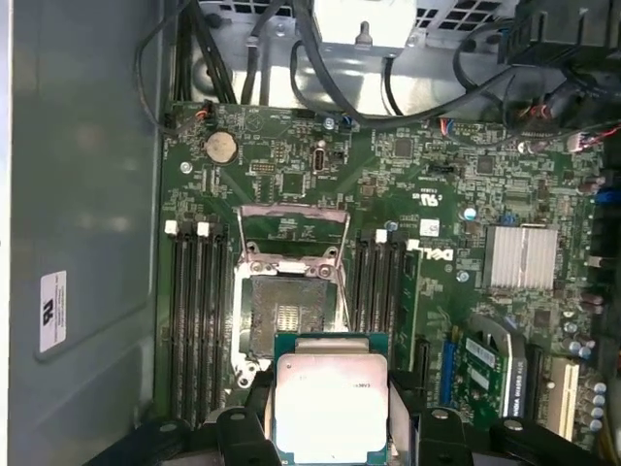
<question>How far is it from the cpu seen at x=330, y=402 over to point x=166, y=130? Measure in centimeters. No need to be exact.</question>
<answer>19</answer>
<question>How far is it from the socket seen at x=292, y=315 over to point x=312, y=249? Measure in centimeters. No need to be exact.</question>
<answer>5</answer>
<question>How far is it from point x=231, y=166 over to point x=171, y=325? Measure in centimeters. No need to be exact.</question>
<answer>12</answer>
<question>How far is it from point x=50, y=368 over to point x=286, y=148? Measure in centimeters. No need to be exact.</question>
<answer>18</answer>
